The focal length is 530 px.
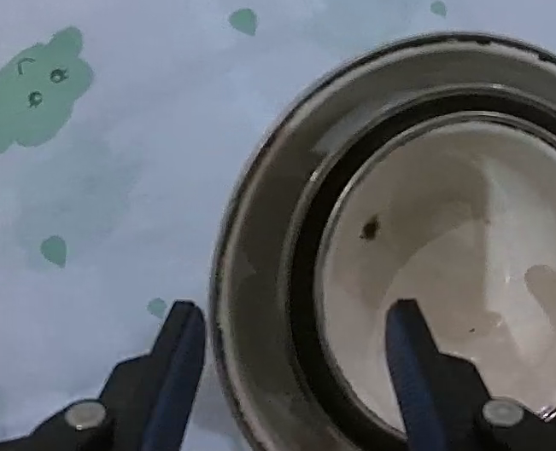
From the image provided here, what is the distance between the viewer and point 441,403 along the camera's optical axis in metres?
0.09

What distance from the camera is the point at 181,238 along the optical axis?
0.21 meters

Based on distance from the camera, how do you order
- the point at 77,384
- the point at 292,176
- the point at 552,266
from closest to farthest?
the point at 292,176 < the point at 552,266 < the point at 77,384

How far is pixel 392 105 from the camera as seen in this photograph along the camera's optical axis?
0.485ft

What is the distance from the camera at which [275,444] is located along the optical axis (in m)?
0.14

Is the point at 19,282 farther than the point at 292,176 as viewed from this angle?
Yes

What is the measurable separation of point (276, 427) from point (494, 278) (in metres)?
0.10

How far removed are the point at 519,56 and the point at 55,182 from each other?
0.605 ft

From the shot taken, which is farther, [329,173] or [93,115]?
[93,115]

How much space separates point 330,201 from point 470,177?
56 millimetres

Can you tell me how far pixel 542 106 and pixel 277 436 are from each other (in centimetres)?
13.0

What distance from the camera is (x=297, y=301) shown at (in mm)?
148

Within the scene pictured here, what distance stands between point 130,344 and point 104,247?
4.0 centimetres

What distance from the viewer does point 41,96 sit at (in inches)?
8.16

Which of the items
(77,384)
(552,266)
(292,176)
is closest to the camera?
(292,176)

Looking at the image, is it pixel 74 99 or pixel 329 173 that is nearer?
pixel 329 173

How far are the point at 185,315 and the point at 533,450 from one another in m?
0.08

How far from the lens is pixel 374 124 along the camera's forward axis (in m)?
0.15

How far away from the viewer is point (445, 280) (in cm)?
18.9

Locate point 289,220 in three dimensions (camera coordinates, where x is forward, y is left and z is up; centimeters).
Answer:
(14.6, -0.3, 0.1)

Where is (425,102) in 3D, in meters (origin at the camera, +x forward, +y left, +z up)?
(0.149, -0.044, 0.036)

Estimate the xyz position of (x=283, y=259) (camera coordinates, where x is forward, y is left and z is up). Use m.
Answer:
(0.147, -0.002, -0.010)

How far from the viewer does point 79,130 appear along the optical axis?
20.7cm
